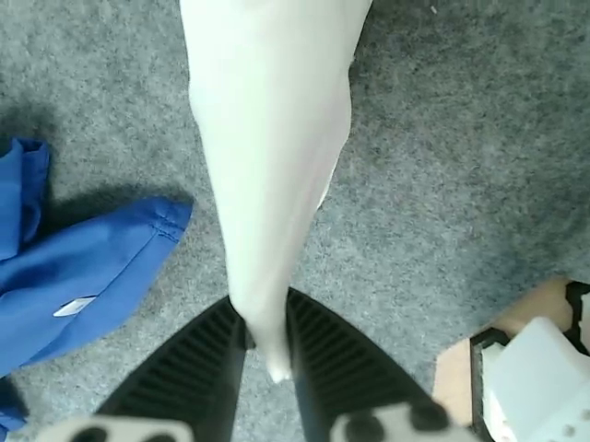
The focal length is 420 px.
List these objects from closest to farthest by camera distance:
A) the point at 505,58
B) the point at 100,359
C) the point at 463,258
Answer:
the point at 505,58 < the point at 463,258 < the point at 100,359

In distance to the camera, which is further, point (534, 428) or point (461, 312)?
point (461, 312)

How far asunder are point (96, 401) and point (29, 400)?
0.05 meters

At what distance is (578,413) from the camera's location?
0.14 m

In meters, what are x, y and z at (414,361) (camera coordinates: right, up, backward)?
(0.065, -0.076, -0.227)

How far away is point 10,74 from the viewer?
202 millimetres

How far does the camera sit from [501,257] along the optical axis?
20.6 cm

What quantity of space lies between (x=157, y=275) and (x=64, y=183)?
0.07 meters

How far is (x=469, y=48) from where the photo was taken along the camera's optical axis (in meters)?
0.18

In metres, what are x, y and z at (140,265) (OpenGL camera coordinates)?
(-0.077, -0.022, -0.208)

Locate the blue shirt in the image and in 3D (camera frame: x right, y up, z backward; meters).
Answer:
[83,267], at (-0.099, -0.021, -0.196)

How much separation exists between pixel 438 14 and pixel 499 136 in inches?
2.36

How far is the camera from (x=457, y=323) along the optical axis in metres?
0.22

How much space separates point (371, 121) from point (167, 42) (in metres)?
0.10

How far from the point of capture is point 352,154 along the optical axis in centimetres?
19.9

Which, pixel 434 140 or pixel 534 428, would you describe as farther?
pixel 434 140

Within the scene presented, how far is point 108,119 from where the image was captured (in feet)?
0.67

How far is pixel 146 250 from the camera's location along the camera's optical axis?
0.669ft
